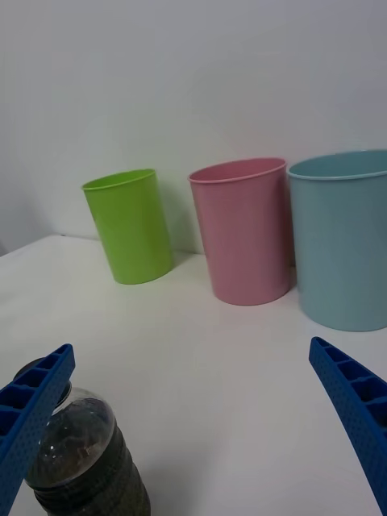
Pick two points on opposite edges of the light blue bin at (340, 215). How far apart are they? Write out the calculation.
True size ≈ 26.3 cm
Edge pixels: (337, 154), (337, 328)
Size in pixels = 328 - 154 = 174 px
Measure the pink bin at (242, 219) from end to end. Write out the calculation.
True size ≈ 26.4 cm
Edge pixels: (236, 162), (255, 304)
Size in pixels = √((255 - 236)² + (304 - 162)²) = 143 px
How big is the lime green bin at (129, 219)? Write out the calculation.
True size ≈ 26.5 cm
Edge pixels: (116, 173), (151, 279)
Size in pixels = √((151 - 116)² + (279 - 173)²) = 112 px
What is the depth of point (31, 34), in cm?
77.4
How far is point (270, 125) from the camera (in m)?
0.552
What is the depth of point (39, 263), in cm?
95.5
